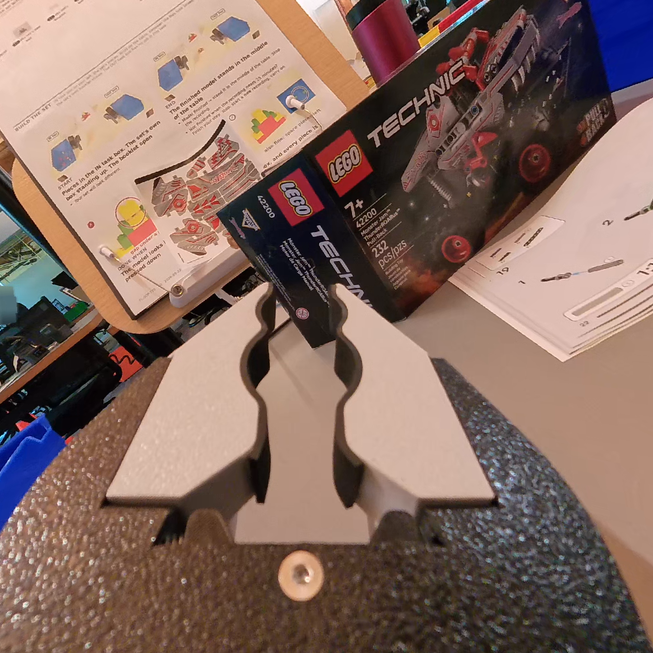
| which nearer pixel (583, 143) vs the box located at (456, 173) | The box located at (456, 173) |
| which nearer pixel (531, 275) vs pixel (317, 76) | Pixel (531, 275) |
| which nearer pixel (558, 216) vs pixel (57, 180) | Pixel (558, 216) |
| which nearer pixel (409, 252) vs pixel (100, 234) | Pixel (409, 252) |
